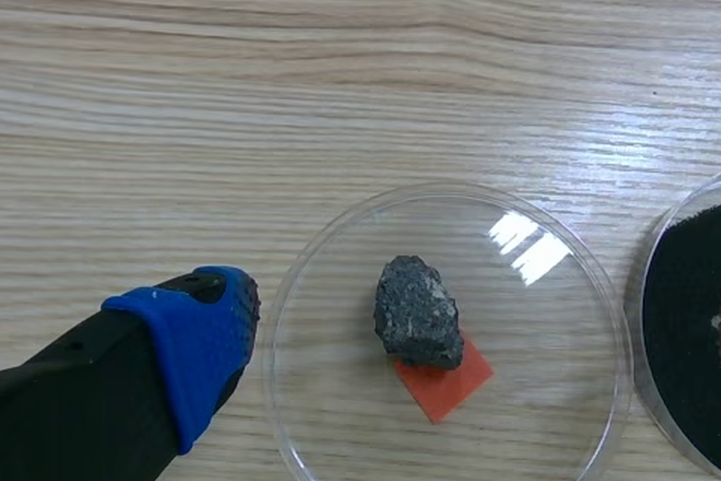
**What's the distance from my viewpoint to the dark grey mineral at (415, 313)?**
about 14cm

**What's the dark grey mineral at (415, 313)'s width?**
about 2cm

